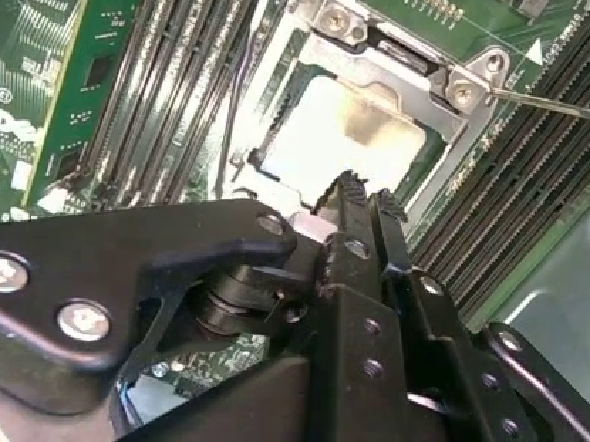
Query: distance camera the surface at (462, 351)
A) 36.1 centimeters B) 9.7 centimeters C) 69.8 centimeters D) 18.7 centimeters
Result: B
Query: distance camera the surface at (417, 24)
A) 67.5 centimeters B) 17.5 centimeters C) 8.9 centimeters D) 34.4 centimeters
Result: B
Query: distance camera the surface at (350, 118)
A) 9.5 centimeters B) 18.5 centimeters
Result: B
Query: distance camera the surface at (432, 417)
A) 19.1 centimeters B) 8.8 centimeters C) 12.9 centimeters D) 28.3 centimeters
Result: B
Query: distance camera the surface at (23, 265)
A) 4.3 centimeters B) 7.2 centimeters
Result: B
Query: distance camera the surface at (531, 151)
A) 19.1 centimeters B) 8.0 centimeters C) 29.6 centimeters D) 12.3 centimeters
Result: A
